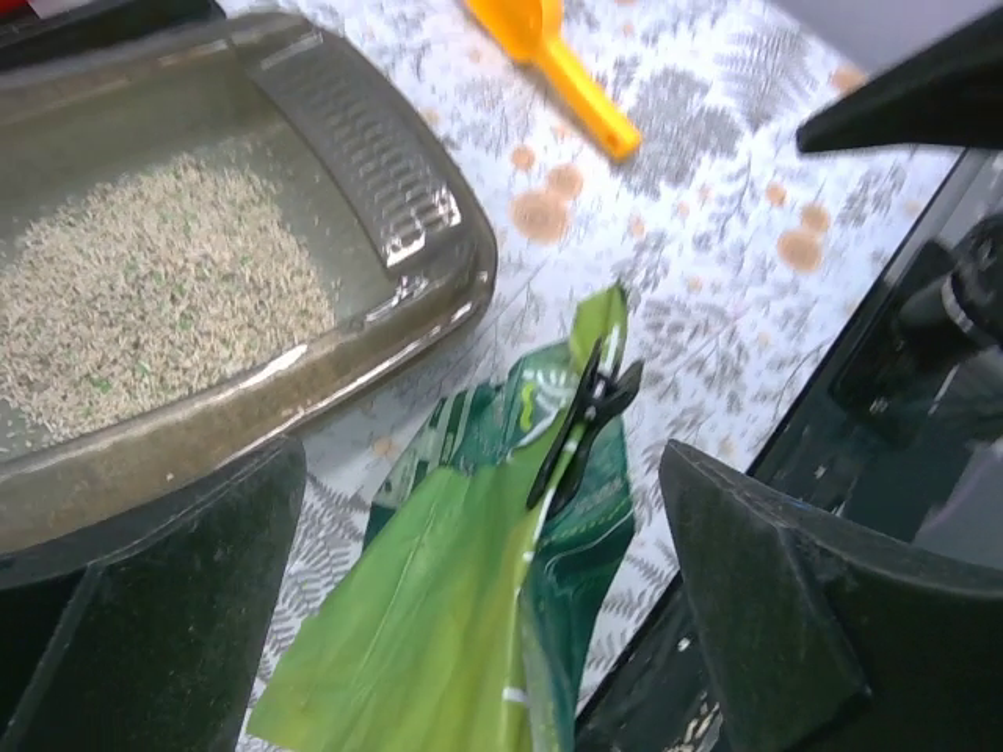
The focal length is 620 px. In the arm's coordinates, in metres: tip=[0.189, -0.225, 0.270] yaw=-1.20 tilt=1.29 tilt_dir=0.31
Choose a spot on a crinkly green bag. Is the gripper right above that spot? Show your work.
Crinkly green bag: at (521, 571)
Where the gripper would land: (410, 567)
Error right in the image: about 0.023 m
Error up in the image: about -0.020 m
Image right, in the arm's axes = (cos(yaw), sin(yaw)) = (cos(-1.20), sin(-1.20)) = (0.362, -0.932)
Image up, in the arm's axes = (-sin(yaw), cos(yaw)) = (0.932, 0.362)
Move = error right * image right + error up * image up = 0.023 * (0.362, -0.932) + (-0.020) * (0.932, 0.362) = (-0.010, -0.029) m
Goal = tip + move = (0.189, -0.225) + (-0.010, -0.029) = (0.179, -0.254) m
Distance to move = sqrt((-0.010)^2 + (-0.029)^2) = 0.031 m
Lined up (within 0.02 m)? 0.031 >= 0.02, so no
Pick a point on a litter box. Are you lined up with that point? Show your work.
Litter box: at (392, 226)
Where the gripper would land: (410, 567)
Error right in the image: about -0.027 m
Error up in the image: about 0.181 m
Image right, in the arm's axes = (cos(yaw), sin(yaw)) = (cos(-1.20), sin(-1.20)) = (0.362, -0.932)
Image up, in the arm's axes = (-sin(yaw), cos(yaw)) = (0.932, 0.362)
Move = error right * image right + error up * image up = -0.027 * (0.362, -0.932) + 0.181 * (0.932, 0.362) = (0.159, 0.091) m
Goal = tip + move = (0.189, -0.225) + (0.159, 0.091) = (0.348, -0.134) m
Distance to move = sqrt(0.159^2 + 0.091^2) = 0.183 m
Lined up (within 0.02 m)? 0.183 >= 0.02, so no
